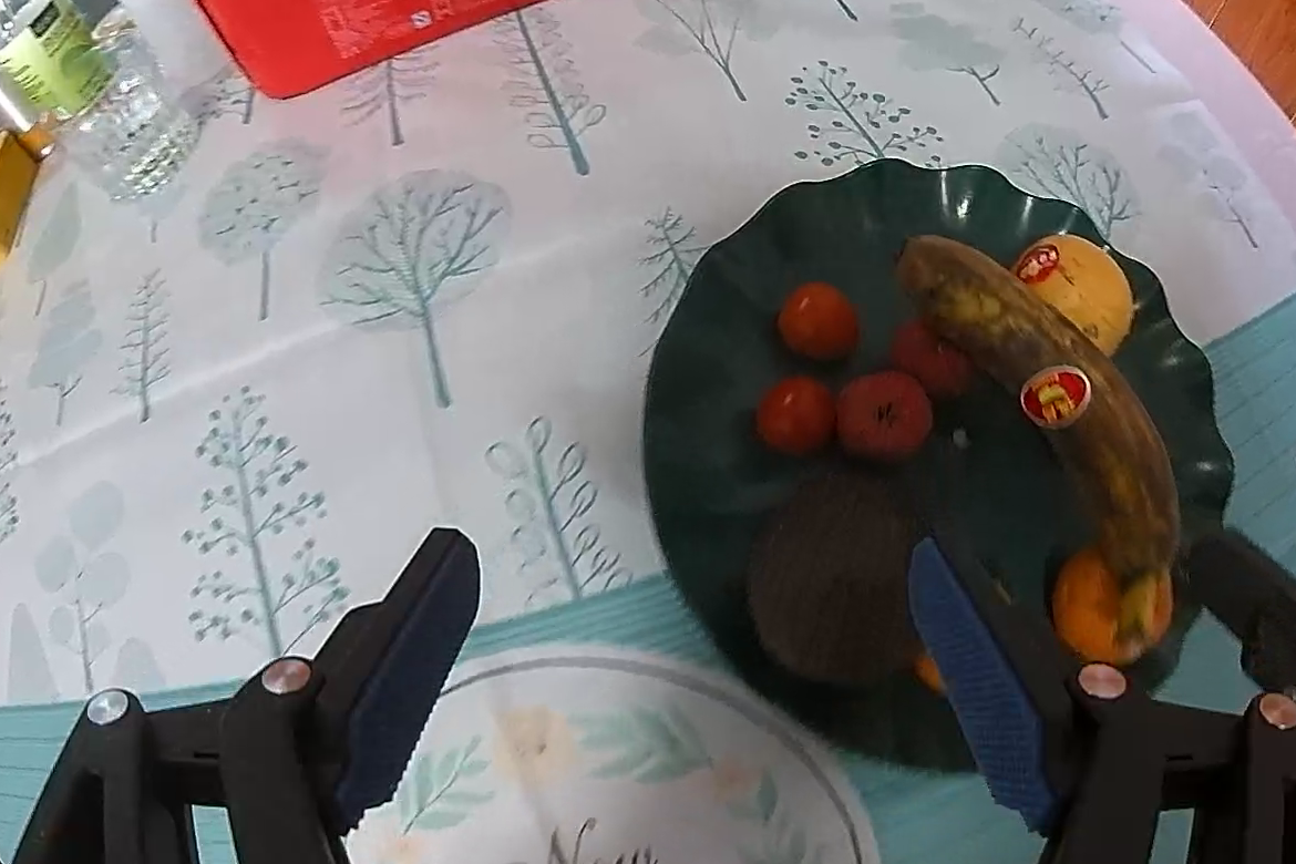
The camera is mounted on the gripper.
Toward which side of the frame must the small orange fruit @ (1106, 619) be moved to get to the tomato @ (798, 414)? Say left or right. left
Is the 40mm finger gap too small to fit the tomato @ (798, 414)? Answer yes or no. no
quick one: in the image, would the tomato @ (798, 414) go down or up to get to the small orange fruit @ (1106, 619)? down
